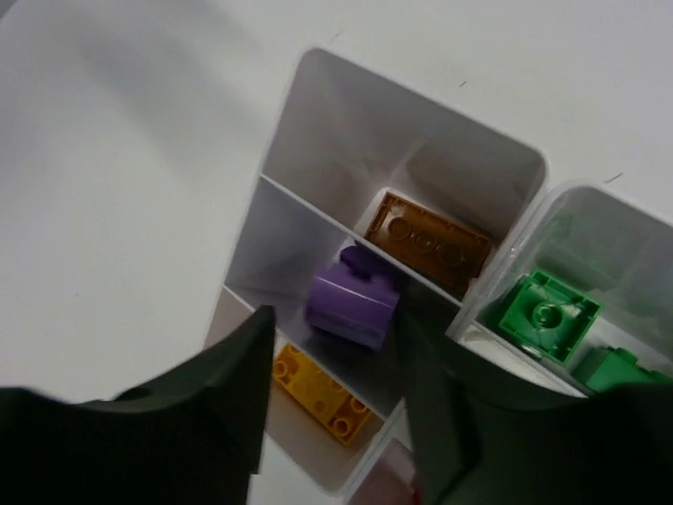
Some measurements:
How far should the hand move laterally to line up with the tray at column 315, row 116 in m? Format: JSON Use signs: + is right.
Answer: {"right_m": -0.008}
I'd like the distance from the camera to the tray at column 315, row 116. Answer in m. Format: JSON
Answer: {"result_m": 0.168}
